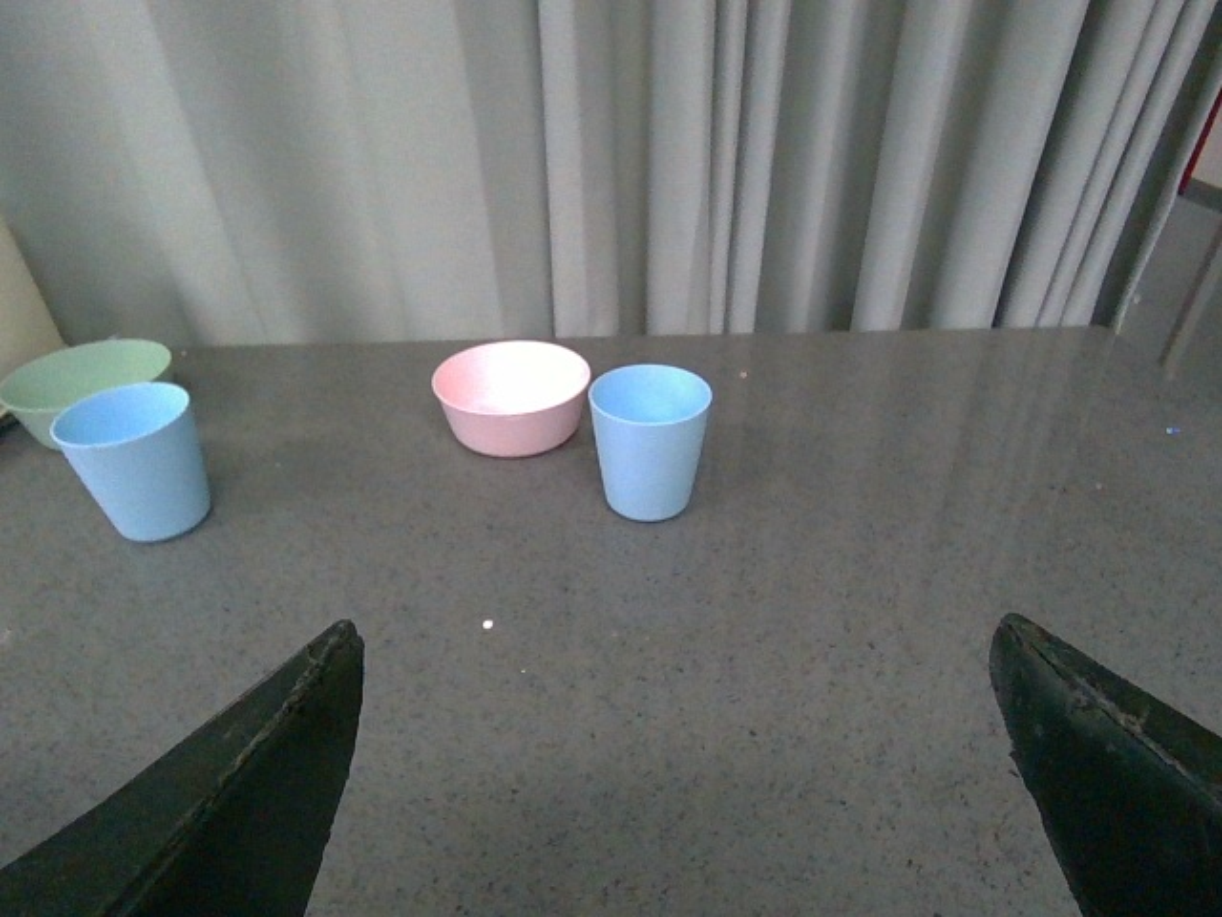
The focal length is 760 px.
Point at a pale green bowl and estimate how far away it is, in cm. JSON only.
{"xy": [69, 373], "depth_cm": 63.7}
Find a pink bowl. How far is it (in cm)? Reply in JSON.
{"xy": [531, 392], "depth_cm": 63.5}
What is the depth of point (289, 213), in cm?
68.5
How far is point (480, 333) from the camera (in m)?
0.756
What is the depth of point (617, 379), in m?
0.503
